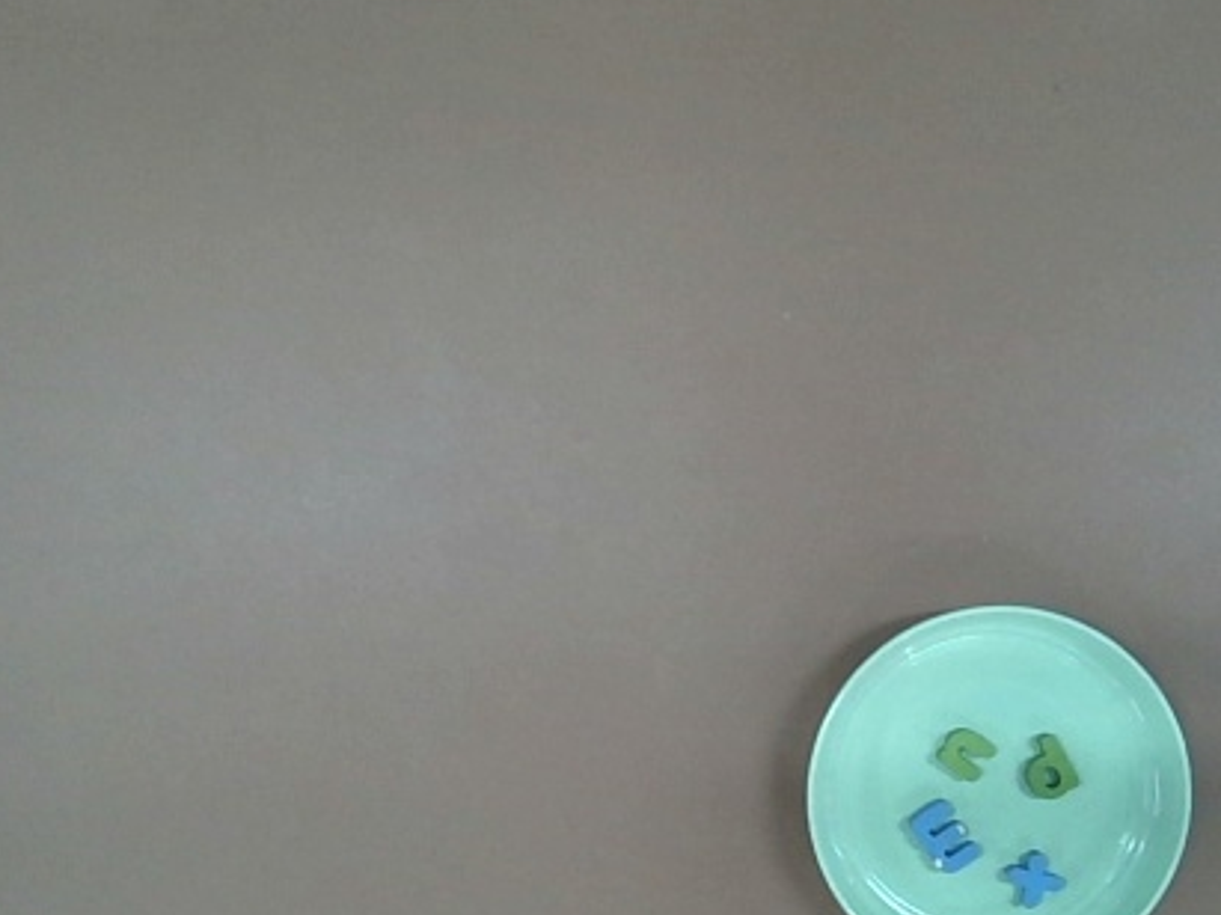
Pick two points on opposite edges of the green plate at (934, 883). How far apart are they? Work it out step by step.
Actual size ≈ 19.8 cm
Edges: (809, 793), (1189, 793)
Apparent size = 1189 − 809 = 380 px
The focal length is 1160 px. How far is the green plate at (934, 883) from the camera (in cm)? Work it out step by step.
Depth = focal length × actual size / apparent size = 1160 × 19.8 / 380 = 60.4 cm
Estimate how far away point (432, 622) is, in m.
0.626
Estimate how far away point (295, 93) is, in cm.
61.9
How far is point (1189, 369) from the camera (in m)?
0.615
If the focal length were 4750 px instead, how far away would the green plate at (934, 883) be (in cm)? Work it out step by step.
Depth = focal length × actual size / apparent size = 4750 × 19.8 / 380 = 247.5 cm
